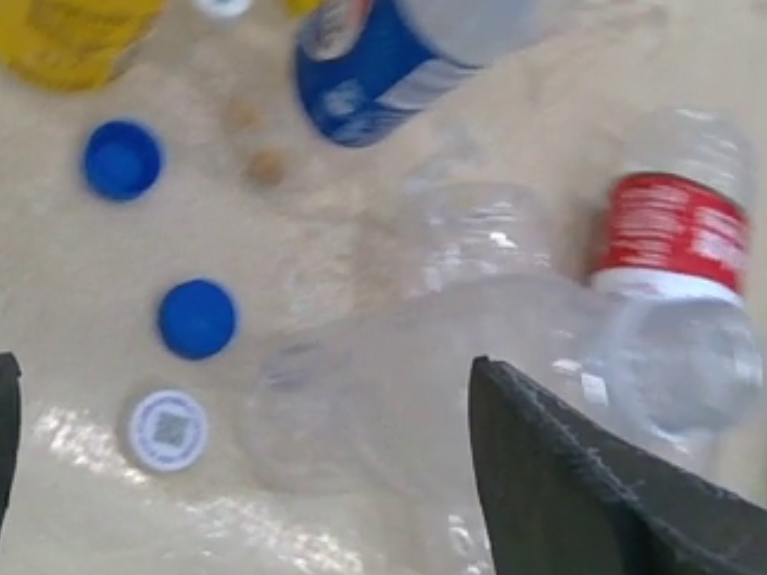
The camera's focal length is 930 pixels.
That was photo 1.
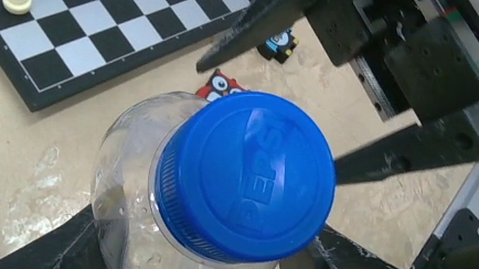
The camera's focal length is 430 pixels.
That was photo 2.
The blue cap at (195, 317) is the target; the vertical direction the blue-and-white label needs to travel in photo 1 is down.
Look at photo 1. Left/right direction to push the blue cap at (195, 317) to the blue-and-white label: right.
